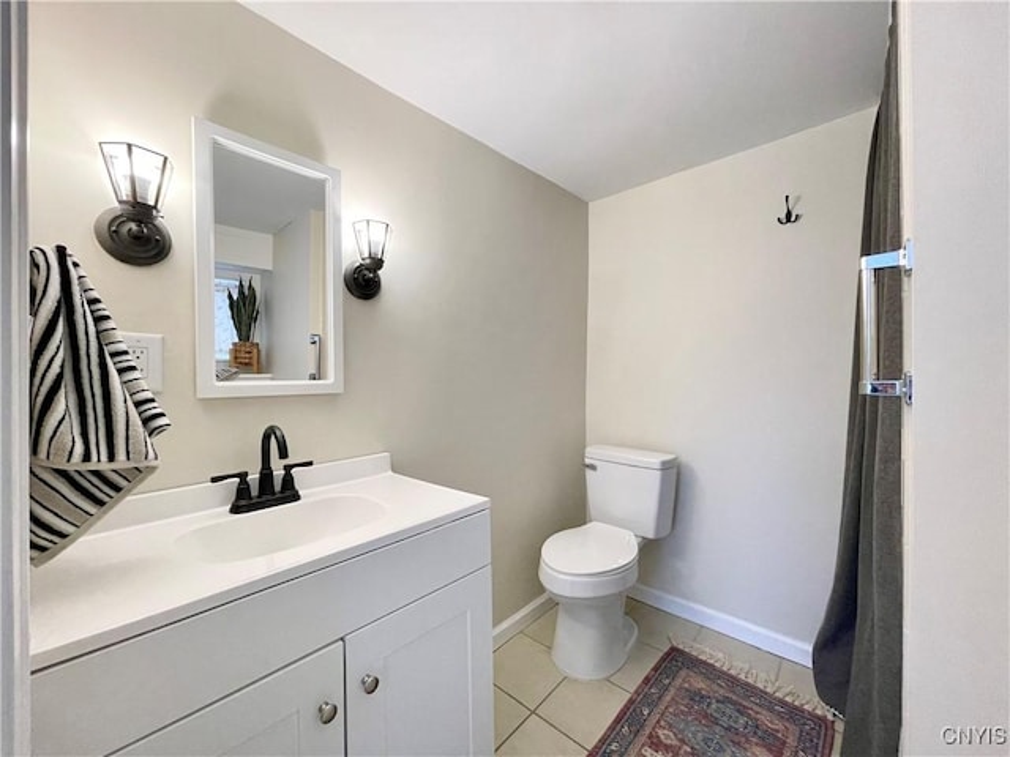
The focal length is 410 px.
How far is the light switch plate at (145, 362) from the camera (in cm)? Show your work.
Endpoints: (155, 334), (155, 393)
Real span ≈ 13.8 cm
Span in the image = 393 - 334 = 59 px
Depth = focal length × real span / span in the image = 410 × 13.8 / 59 = 95.9 cm
